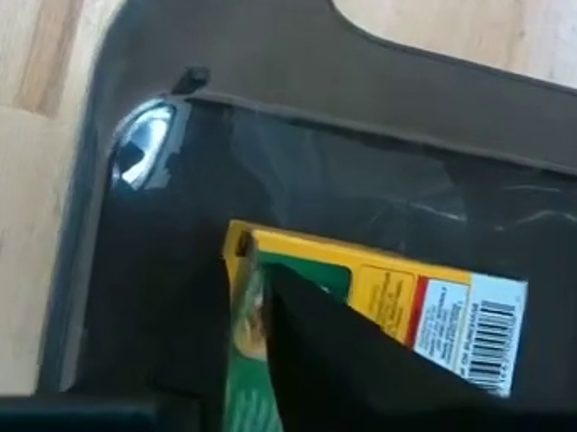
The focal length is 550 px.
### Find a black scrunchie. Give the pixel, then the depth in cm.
I don't see the black scrunchie anywhere in the frame.

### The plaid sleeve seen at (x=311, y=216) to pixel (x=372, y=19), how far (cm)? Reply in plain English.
This photo doesn't show any plaid sleeve.

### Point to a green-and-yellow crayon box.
(x=392, y=308)

